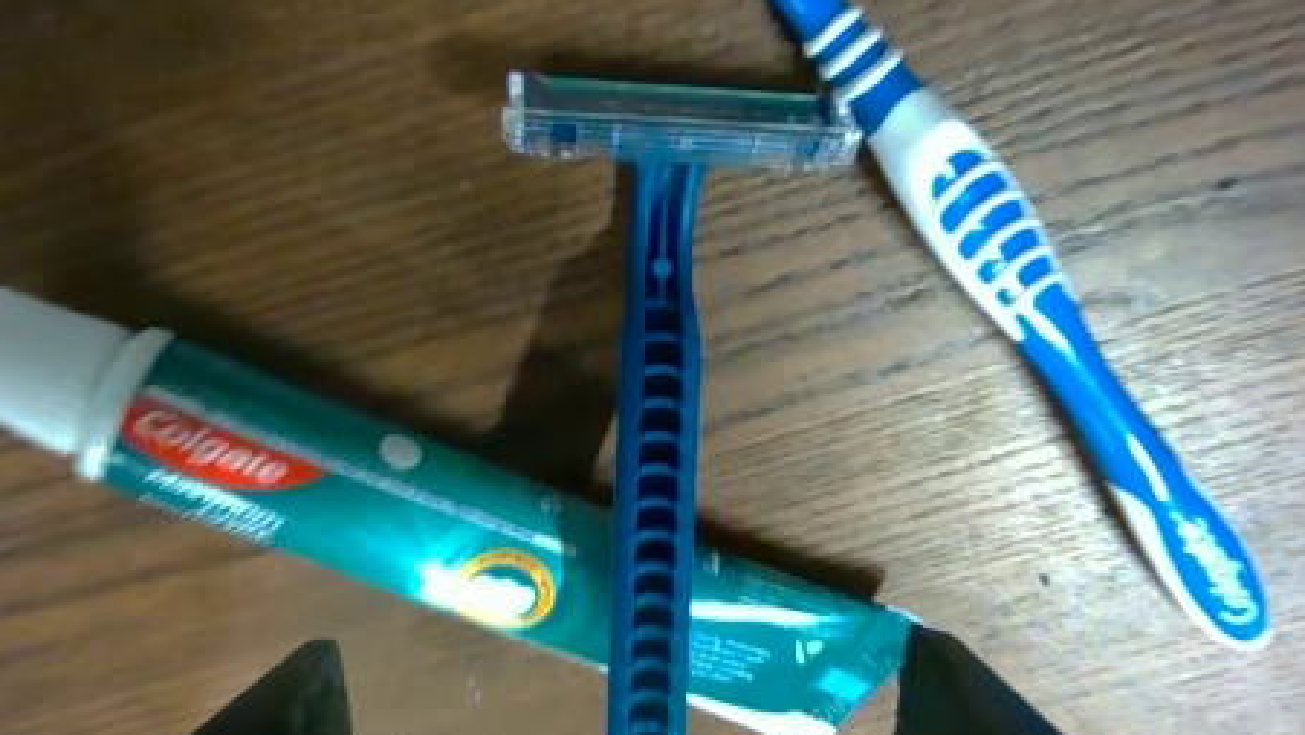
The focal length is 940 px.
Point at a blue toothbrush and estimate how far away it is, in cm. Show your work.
Pixel: (956, 189)
Endpoints: (921, 235), (1005, 169)
Apparent size = sqrt((1005 - 921)^2 + (235 - 169)^2) = 107 px
Actual size: about 1.3 cm
Depth = focal length * actual size / apparent size = 940 * 1.3 / 107 = 11.4 cm
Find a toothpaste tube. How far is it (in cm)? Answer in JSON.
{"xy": [177, 426], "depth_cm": 11.8}
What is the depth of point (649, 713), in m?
0.128
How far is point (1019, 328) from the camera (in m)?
0.127
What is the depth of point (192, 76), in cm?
12.2
